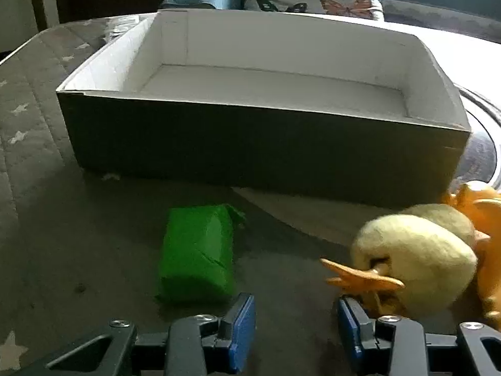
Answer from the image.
to get centred horizontally in the frame, the star-print table cover at (16, 251) needs to go right.
Measured against the green packet, the star-print table cover at (16, 251) falls to the left in the image.
